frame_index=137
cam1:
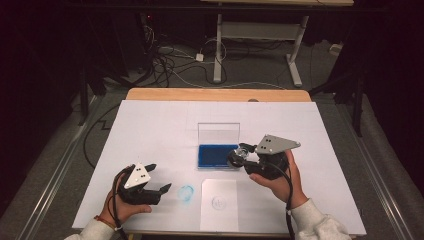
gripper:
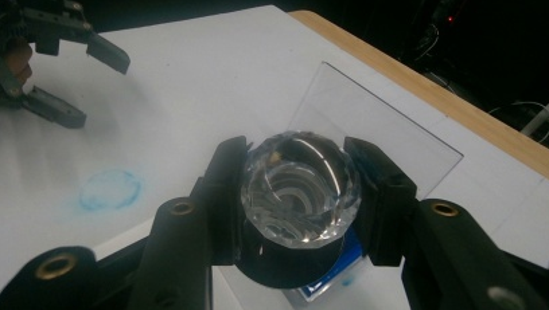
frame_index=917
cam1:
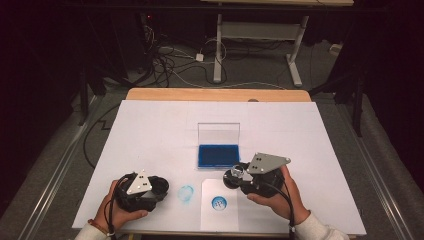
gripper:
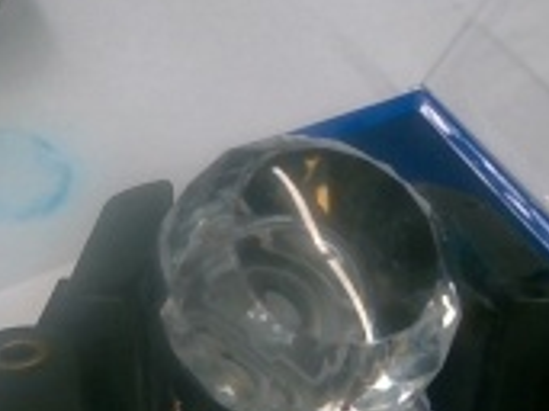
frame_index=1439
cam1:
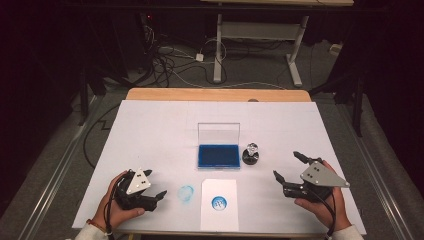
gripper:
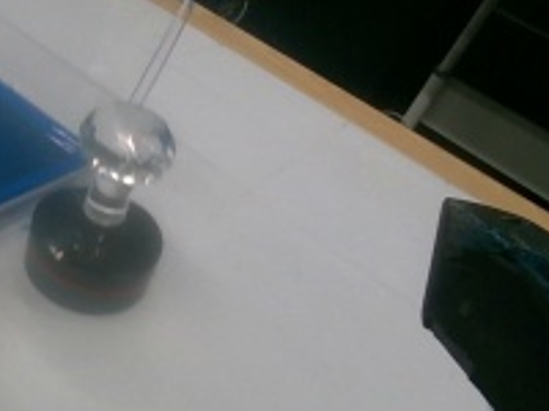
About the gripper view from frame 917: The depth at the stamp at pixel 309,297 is 83 mm.
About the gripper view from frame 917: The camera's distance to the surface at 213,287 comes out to 83 mm.
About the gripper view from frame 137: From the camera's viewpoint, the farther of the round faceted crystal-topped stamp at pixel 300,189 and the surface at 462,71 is the surface at 462,71.
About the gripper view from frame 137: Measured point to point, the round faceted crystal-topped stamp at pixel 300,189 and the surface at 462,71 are 2051 mm apart.
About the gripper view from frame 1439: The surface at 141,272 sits 220 mm from the camera.
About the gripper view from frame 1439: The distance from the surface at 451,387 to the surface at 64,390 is 171 mm.
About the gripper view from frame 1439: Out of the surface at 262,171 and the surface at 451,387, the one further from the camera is the surface at 262,171.
